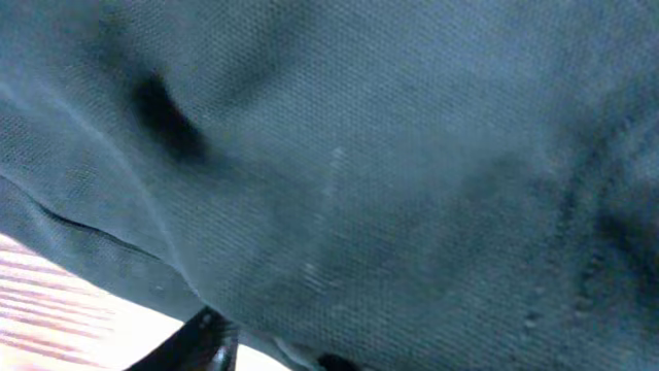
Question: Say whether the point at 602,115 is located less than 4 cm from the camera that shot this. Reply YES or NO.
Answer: NO.

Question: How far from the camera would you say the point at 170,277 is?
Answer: Approximately 10.2 cm.

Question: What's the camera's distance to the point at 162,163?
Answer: Approximately 8.1 cm.

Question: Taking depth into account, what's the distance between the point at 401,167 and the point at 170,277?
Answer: Approximately 7.8 cm.

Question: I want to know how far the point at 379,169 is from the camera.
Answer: Approximately 7.1 cm.

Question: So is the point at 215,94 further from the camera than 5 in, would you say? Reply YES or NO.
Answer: NO.

